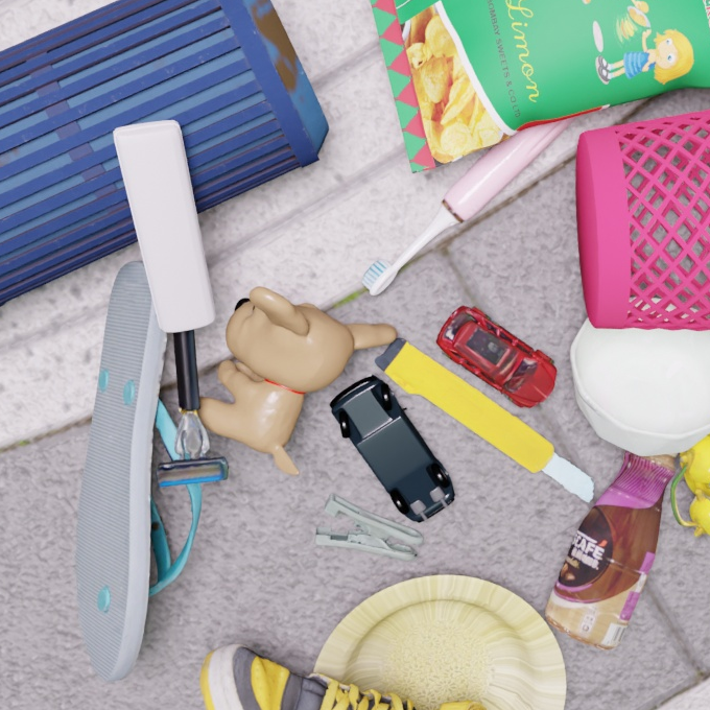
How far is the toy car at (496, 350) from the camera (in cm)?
67.2
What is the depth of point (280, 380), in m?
0.572
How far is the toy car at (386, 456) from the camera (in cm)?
67.2
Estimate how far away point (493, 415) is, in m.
0.678
